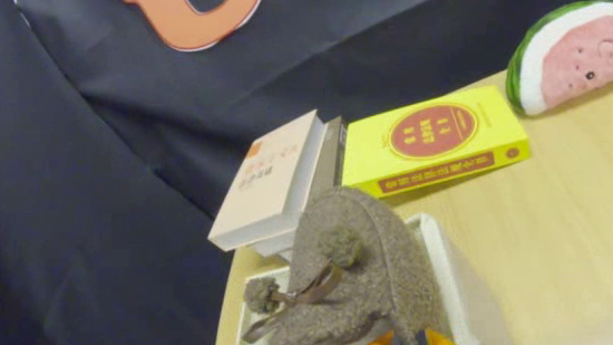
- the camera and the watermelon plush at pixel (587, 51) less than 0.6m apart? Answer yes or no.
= Yes
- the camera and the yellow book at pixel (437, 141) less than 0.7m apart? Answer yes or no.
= Yes
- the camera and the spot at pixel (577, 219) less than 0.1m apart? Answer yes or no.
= No
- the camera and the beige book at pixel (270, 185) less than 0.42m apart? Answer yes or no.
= No
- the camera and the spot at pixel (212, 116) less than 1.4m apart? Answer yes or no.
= Yes
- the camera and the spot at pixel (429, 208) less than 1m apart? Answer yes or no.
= Yes
